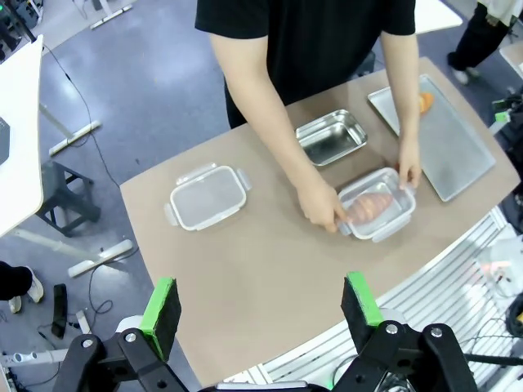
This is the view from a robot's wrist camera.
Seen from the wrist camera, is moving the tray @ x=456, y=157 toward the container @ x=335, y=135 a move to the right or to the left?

Left.

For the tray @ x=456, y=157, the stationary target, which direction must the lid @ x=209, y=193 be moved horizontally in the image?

Right.

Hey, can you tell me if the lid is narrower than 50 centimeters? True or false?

True.

